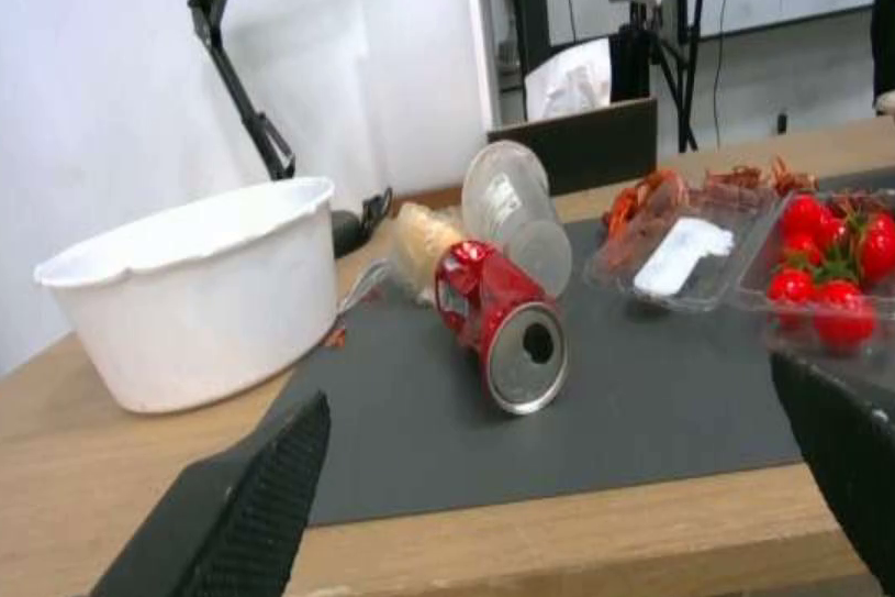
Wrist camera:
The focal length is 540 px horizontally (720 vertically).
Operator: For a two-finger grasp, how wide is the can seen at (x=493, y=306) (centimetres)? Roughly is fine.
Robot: 6 centimetres
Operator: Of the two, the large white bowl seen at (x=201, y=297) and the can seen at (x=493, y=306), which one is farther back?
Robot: the large white bowl
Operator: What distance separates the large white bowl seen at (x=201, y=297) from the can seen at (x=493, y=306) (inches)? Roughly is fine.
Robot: 8 inches
